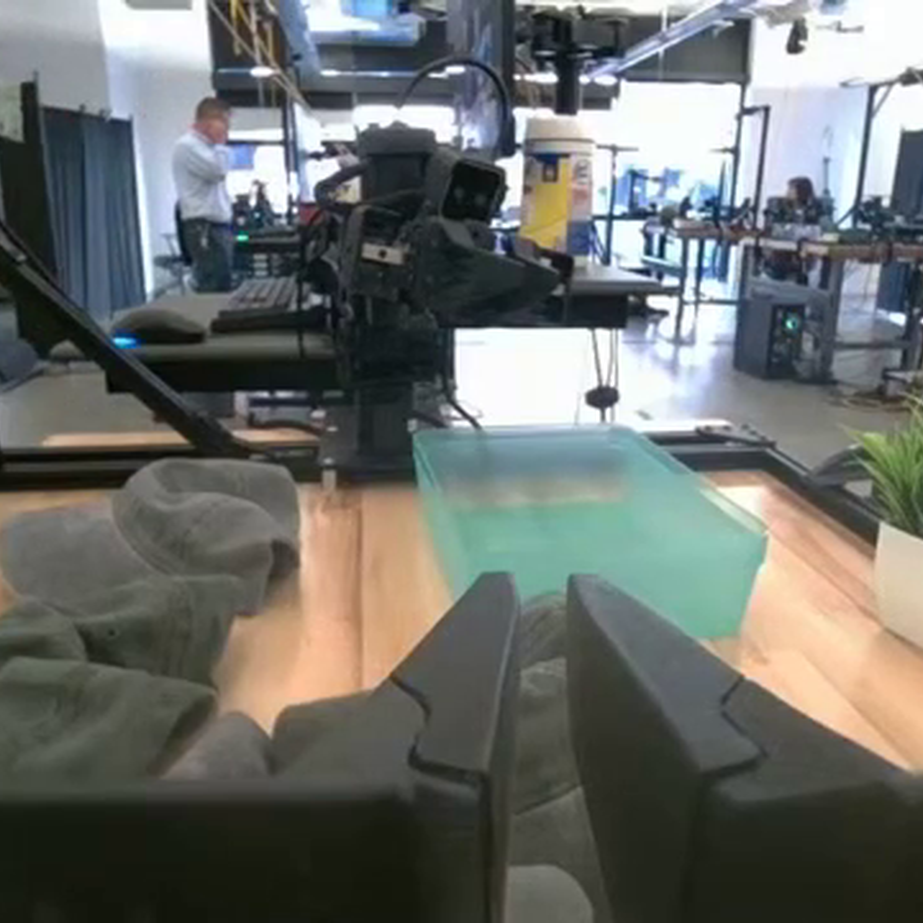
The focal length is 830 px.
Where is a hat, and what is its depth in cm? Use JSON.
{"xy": [198, 521], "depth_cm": 48.9}
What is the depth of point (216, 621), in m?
0.42
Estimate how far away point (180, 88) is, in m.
4.53
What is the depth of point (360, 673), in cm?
46.3
